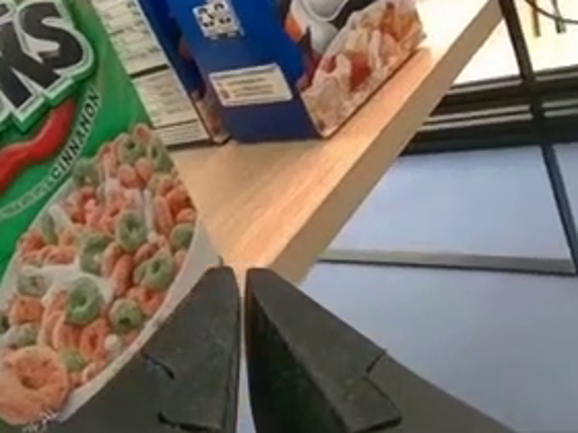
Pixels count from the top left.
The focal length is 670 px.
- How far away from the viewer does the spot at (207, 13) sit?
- 8.3 inches.
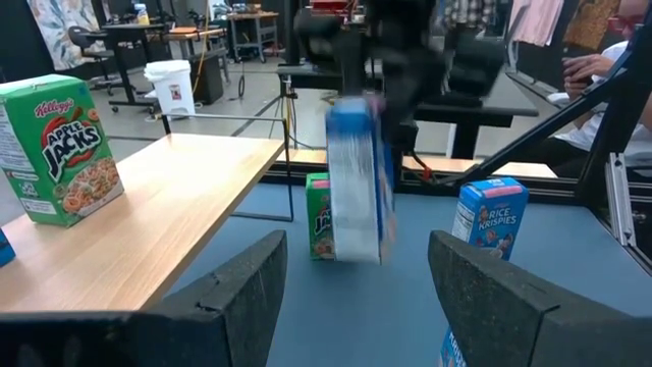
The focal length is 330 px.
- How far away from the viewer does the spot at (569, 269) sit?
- 18.2 inches.
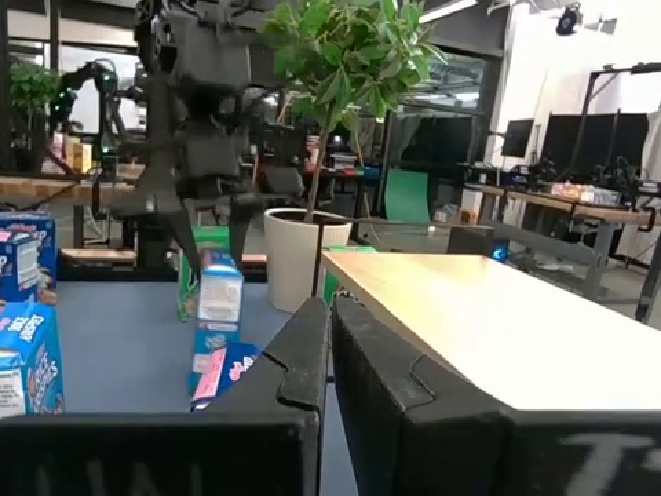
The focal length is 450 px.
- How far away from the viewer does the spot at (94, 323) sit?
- 21.6 inches.
